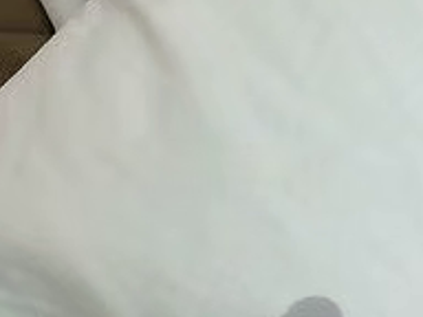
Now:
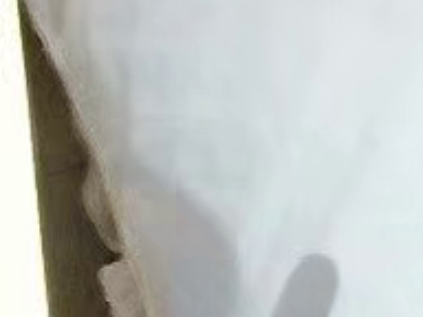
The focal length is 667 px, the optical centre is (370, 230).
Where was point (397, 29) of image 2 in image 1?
[316, 33]
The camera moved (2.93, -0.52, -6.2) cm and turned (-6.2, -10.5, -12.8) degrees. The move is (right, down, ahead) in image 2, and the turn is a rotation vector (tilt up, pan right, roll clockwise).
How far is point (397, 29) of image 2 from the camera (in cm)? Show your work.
In image 1: (316, 33)
Lens distortion: small
With the camera's turn undone = (316, 33) rotated by (6.2, 10.5, 12.8) degrees = (494, -44)
Shift in x = 494 − 397 = 97 px
Pixels from centre = 494 − 370 = 124 px
Depth = (focal length × move right − pixels from centre × move ahead) / shift = (667 × 2.93 − 124 × (-6.2)) / 97 = (1954.31 − (-768.8)) / 97 = 2723.11 / 97 = 28.1 cm
